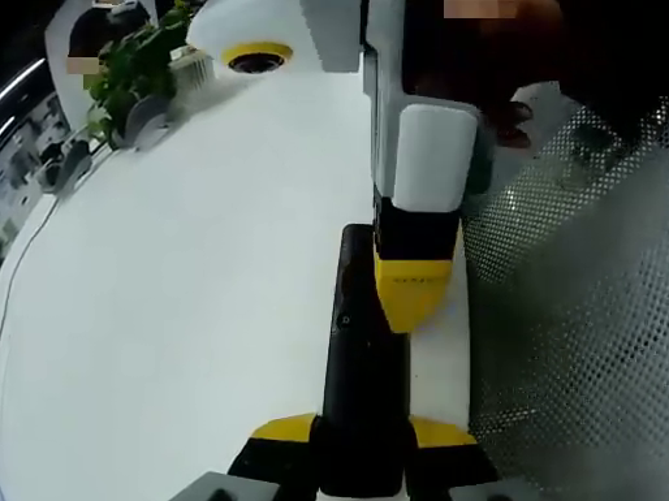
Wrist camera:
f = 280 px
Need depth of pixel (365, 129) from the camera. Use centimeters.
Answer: 28.4 centimeters.
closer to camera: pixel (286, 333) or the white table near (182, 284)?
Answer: Pixel (286, 333).
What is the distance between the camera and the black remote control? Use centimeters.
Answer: 12.2 centimeters.
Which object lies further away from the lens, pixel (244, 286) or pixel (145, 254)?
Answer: Pixel (145, 254).
